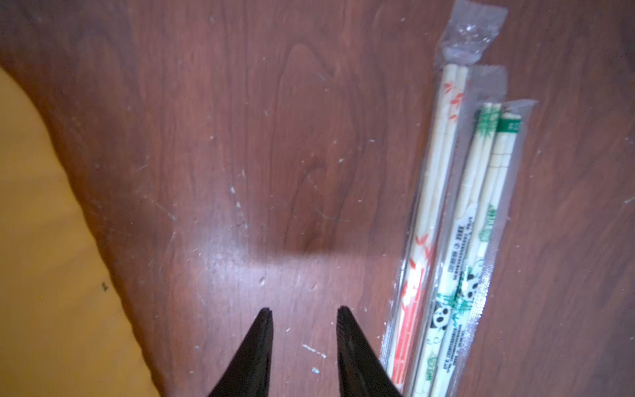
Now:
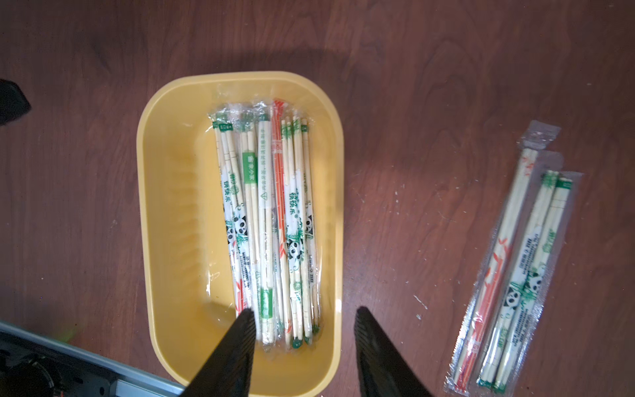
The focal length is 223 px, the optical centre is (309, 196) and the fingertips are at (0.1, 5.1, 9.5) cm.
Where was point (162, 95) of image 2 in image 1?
out of view
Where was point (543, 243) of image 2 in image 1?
[480, 228]
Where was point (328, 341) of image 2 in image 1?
out of view
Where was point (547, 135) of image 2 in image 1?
[484, 31]
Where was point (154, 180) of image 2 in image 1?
out of view
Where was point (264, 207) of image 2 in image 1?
out of view
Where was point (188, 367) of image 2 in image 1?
out of view
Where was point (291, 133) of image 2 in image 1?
out of view
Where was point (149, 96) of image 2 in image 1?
out of view
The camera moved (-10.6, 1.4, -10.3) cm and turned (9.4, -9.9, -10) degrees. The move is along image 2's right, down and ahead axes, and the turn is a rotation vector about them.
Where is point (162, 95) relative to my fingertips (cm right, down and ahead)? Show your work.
Same point in image 1: out of view, so can't triangulate
Depth by eye ≈ 17.4 cm
Right of the camera ≈ -11.5 cm
Down from the camera ≈ -7.3 cm
Offset = (right, down, depth) - fingertips = (-11.5, -7.3, 17.4) - (0.1, 5.1, 9.5) = (-11.6, -12.4, 7.9) cm
If I closed now, would that point be between the fingertips? no
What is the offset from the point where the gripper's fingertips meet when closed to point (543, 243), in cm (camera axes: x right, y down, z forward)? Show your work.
Same point in image 1: (480, 228)
Lens distortion: small
Without the rotation = (480, 228) rotated by (-9.4, 9.9, 10) degrees = (550, 316)
Disparity in y = 316 - 243 = 73 px
Pixels from centre = 316 - 196 = 120 px
Depth = (focal length × move down - pixels from centre × move ahead) / disparity = (223 × 1.4 - 120 × (-10.3)) / 73 = (312.2 - (-1236)) / 73 = 1548.2 / 73 = 21.2 cm
Right of the camera ≈ 22.4 cm
Down from the camera ≈ 4.2 cm
Offset = (right, down, depth) - fingertips = (22.4, 4.2, 21.2) - (0.1, 5.1, 9.5) = (22.3, -0.9, 11.7) cm
If I closed now, would that point be between the fingertips? no
